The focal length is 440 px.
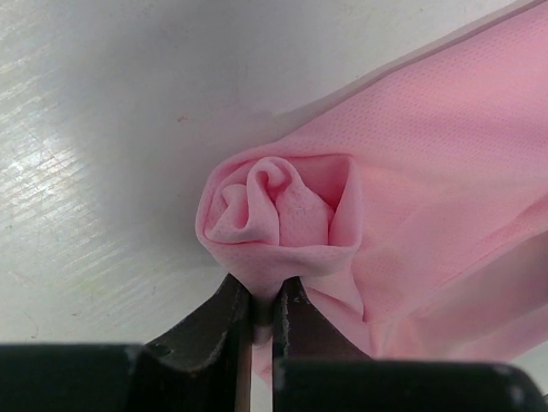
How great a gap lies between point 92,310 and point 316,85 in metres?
0.10

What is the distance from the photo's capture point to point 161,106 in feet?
0.38

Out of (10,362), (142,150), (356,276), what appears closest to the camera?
(10,362)

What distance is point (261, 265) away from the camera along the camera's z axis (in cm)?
12.7

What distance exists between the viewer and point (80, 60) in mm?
104

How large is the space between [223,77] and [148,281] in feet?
0.24

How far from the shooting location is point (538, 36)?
0.14 m

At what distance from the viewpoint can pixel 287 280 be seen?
123mm

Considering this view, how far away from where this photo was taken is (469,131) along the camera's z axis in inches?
5.86

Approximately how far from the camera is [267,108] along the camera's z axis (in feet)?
0.41

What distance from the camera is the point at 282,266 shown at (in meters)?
0.13

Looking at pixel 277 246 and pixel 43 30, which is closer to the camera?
pixel 43 30

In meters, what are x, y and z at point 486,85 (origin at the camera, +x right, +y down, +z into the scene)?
(0.070, -0.040, 0.142)

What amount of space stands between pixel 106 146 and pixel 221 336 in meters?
0.06

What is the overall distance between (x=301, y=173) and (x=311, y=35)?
41mm

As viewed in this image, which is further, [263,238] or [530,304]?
[530,304]

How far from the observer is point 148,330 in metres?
0.16

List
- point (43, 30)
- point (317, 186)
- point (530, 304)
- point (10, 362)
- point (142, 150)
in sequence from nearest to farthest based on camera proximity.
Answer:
point (10, 362)
point (43, 30)
point (142, 150)
point (317, 186)
point (530, 304)

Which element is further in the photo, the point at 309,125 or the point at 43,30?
the point at 309,125

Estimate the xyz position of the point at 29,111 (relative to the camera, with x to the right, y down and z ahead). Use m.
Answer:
(-0.059, -0.023, 0.107)

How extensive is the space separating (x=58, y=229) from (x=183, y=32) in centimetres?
6.6

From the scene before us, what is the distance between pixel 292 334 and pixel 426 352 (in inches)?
6.55

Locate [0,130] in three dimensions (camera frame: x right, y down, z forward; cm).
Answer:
(-6.7, -1.8, 10.7)
